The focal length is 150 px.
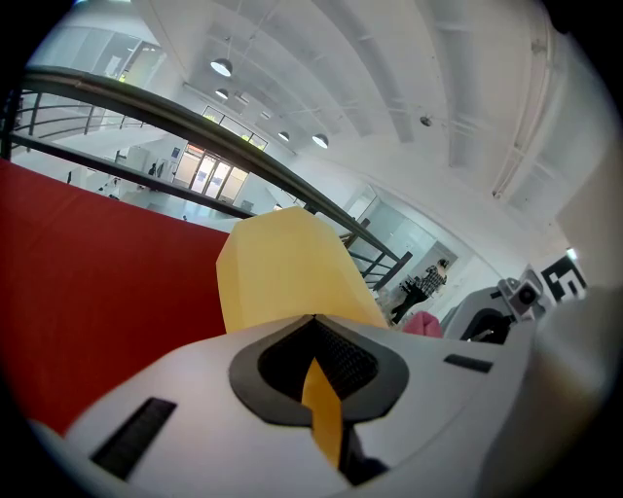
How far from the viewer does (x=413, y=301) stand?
8.272ft
